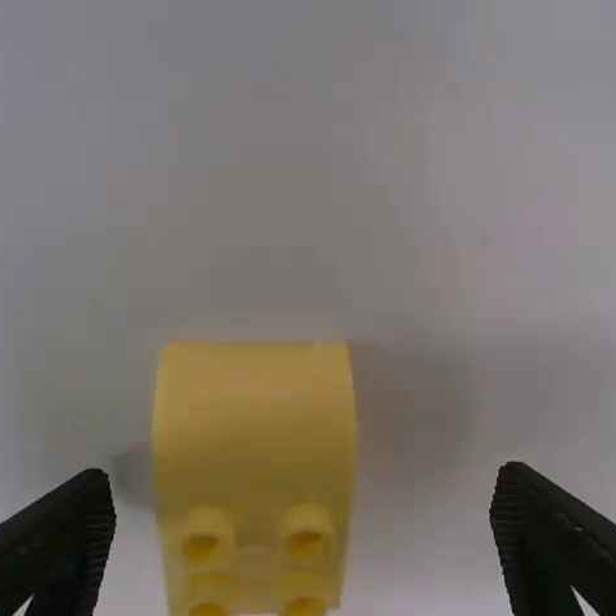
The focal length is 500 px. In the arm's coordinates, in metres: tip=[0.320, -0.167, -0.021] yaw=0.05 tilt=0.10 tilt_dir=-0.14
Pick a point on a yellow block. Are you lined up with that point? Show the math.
Yellow block: at (254, 425)
Spot straight below the gripper: (304, 494)
Gap right in the picture ≈ -0.009 m
Gap up in the picture ≈ 0.022 m
Picture right, in the arm's axes = (cos(yaw), sin(yaw)) = (cos(0.05), sin(0.05)) = (0.999, 0.050)
Picture up, in the arm's axes = (-sin(yaw), cos(yaw)) = (-0.050, 0.999)
Move = gap right × picture right + gap up × picture up = -0.009 × (0.999, 0.050) + 0.022 × (-0.050, 0.999) = (-0.010, 0.022) m
Goal = tip + move = (0.320, -0.167) + (-0.010, 0.022) = (0.310, -0.145) m
Distance to move = √((-0.010)² + 0.022²) = 0.024 m
Lined up (within 0.02 m)? 0.024 ≥ 0.02, so no
